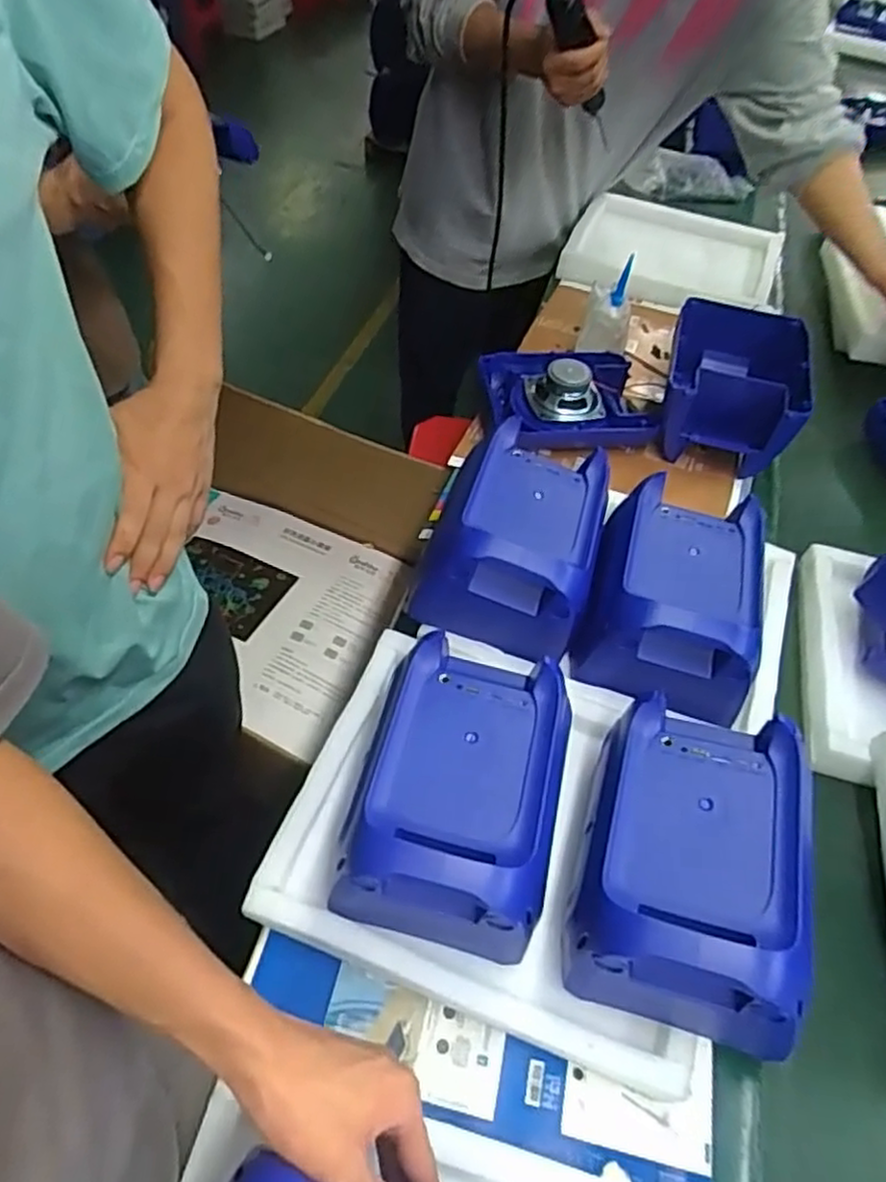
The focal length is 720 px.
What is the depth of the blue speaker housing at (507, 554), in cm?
73.5
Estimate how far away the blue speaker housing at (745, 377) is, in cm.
97.9
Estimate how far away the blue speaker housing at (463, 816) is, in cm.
58.0
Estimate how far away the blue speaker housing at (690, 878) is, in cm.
54.5
